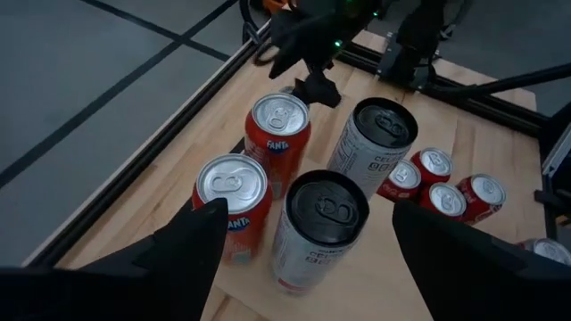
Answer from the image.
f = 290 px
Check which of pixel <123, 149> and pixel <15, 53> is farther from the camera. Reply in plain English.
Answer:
Of pixel <123, 149> and pixel <15, 53>, the one sitting further away is pixel <15, 53>.
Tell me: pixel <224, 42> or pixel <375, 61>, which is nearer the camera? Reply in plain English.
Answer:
Of pixel <224, 42> and pixel <375, 61>, nearest the camera position is pixel <375, 61>.
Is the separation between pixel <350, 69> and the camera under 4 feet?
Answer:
yes
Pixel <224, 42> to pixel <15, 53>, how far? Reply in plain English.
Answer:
Measured point to point, pixel <224, 42> and pixel <15, 53> are 4.2 feet apart.
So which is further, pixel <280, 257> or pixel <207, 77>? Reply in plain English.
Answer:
Measured from the camera, the farther of pixel <280, 257> and pixel <207, 77> is pixel <207, 77>.
